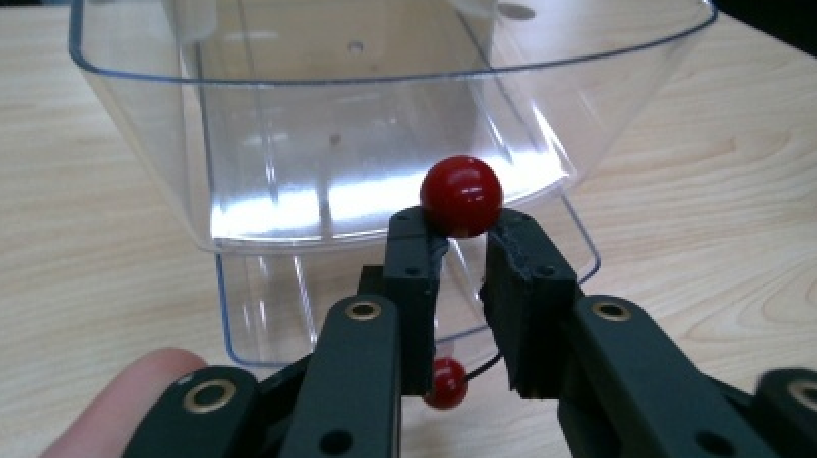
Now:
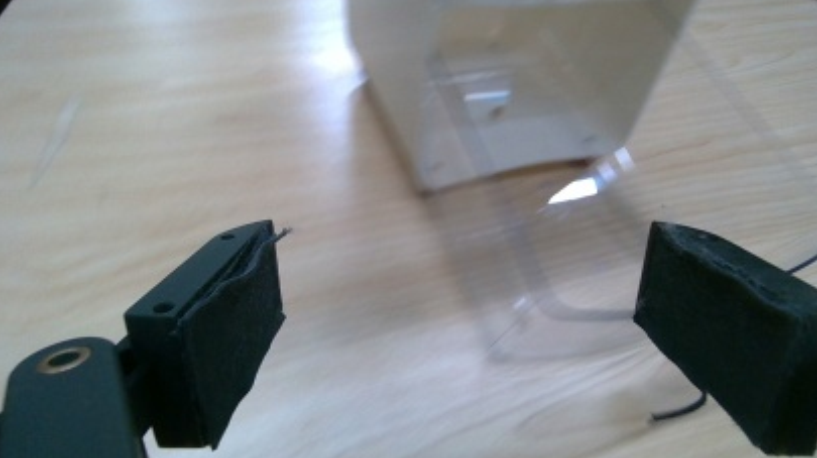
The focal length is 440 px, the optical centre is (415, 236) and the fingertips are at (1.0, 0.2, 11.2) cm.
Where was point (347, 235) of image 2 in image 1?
[163, 259]
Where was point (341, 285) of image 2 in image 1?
[141, 309]
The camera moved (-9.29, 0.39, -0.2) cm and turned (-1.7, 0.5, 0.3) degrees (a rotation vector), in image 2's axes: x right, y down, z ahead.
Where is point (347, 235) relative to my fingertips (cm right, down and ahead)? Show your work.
Match in image 1: (163, 259)
Lens distortion: small
Corrected for the turn = (163, 259) rotated by (1.7, -0.5, -0.3) degrees = (158, 247)
Disparity in x = 158 − 347 = -189 px
Pixels from centre = 158 − 415 = -257 px
Depth = (focal length × move right − pixels from centre × move ahead) ÷ disparity = (440 × (-9.29) − (-257) × (-0.2)) ÷ (-189) = (-4087.6 − 51.4) ÷ (-189) = -4139 ÷ (-189) = 21.9 cm
Right of the camera = (x − centre x) × depth ÷ focal length = (347 − 415) × 21.9 ÷ 440 = -3.4 cm
Down from the camera = (y − centre y) × depth ÷ focal length = (235 − 236) × 21.9 ÷ 440 = 0.0 cm
Offset = (right, down, depth) − fingertips = (-3.4, 0.0, 21.9) − (1.0, 0.2, 11.2) = (-4.4, -0.2, 10.7) cm
Between the fingers? no
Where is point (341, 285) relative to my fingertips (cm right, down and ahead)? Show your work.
Match in image 1: (141, 309)
Lens distortion: small
Corrected for the turn = (141, 309) rotated by (1.7, -0.5, -0.3) degrees = (137, 297)
Disparity in x = 137 − 341 = -204 px
Pixels from centre = 137 − 415 = -278 px
Depth = (focal length × move right − pixels from centre × move ahead) ÷ disparity = (440 × (-9.29) − (-278) × (-0.2)) ÷ (-204) = (-4087.6 − 55.6) ÷ (-204) = -4143.2 ÷ (-204) = 20.3 cm
Right of the camera = (x − centre x) × depth ÷ focal length = (341 − 415) × 20.3 ÷ 440 = -3.4 cm
Down from the camera = (y − centre y) × depth ÷ focal length = (285 − 236) × 20.3 ÷ 440 = 2.3 cm
Offset = (right, down, depth) − fingertips = (-3.4, 2.3, 20.3) − (1.0, 0.2, 11.2) = (-4.4, 2.1, 9.1) cm
Between the fingers? no
